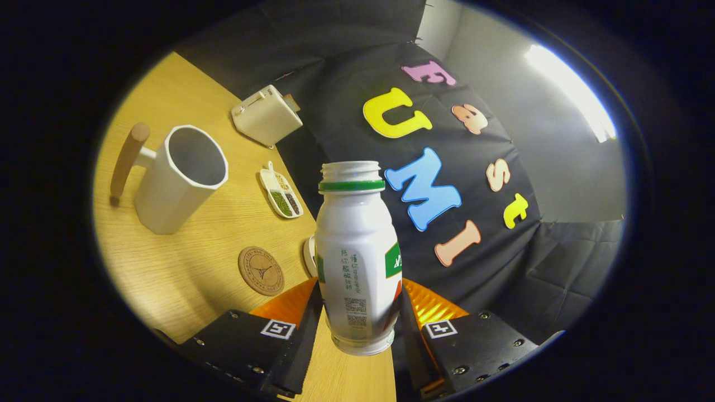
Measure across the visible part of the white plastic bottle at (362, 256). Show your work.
True span ≈ 4.8 cm
Edge pixels: (316, 266), (400, 249)
Span in pixels = √((400 − 316)² + (266 − 249)²) = 86 px
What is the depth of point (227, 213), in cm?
27.5
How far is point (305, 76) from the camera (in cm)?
72.4
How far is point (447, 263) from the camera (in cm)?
79.0
